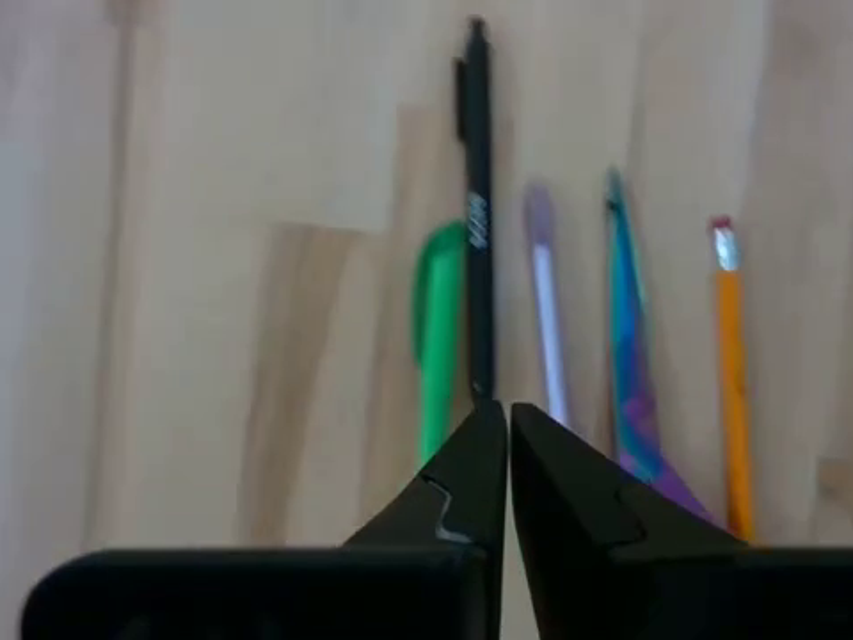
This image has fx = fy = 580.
Operator: To keep the yellow pencil at pixel (x=727, y=283) in the shot while discarding one half, left or right, which half goes?
(A) left
(B) right
Robot: A
Operator: A scan reads the image's pixels row by row starting from the bottom. Which does it reach first, the yellow pencil at pixel (x=727, y=283) or the dark pen at pixel (x=475, y=114)?
(A) the dark pen
(B) the yellow pencil
Robot: B
Operator: Suppose the picture is shown in a mirror. Does the yellow pencil at pixel (x=727, y=283) then appear on the right?
(A) no
(B) yes
Robot: A
Operator: If you index the photo as a matrix with rows counted from the top, does the yellow pencil at pixel (x=727, y=283) sit in a later row than the dark pen at pixel (x=475, y=114)?
(A) no
(B) yes
Robot: B
